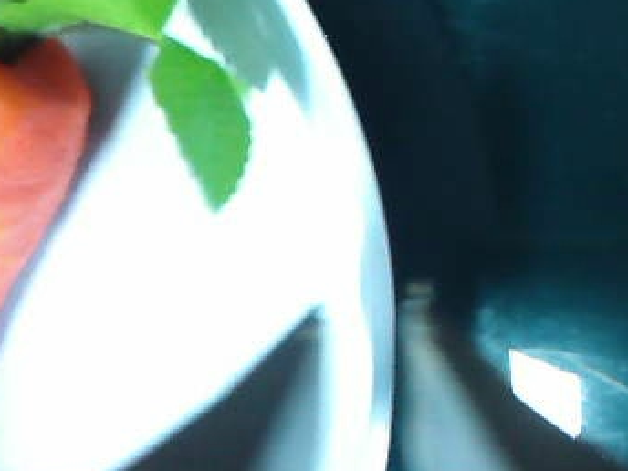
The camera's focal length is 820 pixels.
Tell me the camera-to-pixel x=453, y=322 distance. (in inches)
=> approx. 5.8 inches
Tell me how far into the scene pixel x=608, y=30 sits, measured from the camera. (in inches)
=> approx. 4.9 inches
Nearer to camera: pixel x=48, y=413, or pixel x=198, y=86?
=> pixel x=198, y=86
